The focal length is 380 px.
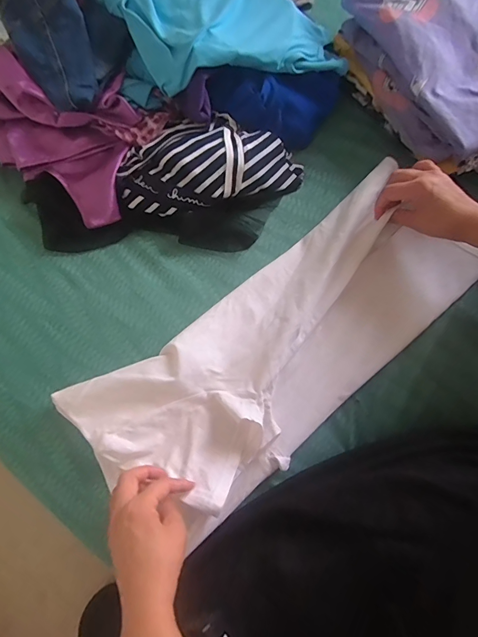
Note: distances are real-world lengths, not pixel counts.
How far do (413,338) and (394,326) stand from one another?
2.9 cm

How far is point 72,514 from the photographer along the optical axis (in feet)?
1.579

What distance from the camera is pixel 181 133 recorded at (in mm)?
539

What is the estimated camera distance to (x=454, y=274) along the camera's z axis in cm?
54.1

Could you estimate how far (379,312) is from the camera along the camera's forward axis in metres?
0.540

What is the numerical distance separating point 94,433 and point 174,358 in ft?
0.434

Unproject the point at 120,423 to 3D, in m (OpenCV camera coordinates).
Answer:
(-0.147, 0.129, 0.471)

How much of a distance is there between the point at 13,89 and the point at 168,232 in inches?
12.07

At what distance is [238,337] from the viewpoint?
19.97 inches

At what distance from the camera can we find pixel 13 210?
1.895 ft

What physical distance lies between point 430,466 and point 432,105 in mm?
463

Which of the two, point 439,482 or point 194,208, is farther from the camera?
point 194,208

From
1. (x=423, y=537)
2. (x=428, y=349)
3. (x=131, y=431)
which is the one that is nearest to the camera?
(x=423, y=537)

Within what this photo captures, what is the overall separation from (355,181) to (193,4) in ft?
1.119

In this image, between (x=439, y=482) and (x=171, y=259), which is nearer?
(x=439, y=482)

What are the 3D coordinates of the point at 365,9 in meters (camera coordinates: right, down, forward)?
(0.188, -0.463, 0.564)

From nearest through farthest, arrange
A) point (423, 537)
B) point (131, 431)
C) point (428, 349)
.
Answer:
point (423, 537) < point (131, 431) < point (428, 349)

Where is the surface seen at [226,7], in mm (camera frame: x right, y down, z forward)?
(-18, -433, 520)

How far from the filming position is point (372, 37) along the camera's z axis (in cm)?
57.2

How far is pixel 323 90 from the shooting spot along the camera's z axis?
59.2cm

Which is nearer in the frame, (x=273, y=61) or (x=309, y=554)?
(x=309, y=554)

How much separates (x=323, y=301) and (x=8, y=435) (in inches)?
17.87

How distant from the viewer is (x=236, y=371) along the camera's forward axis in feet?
1.619
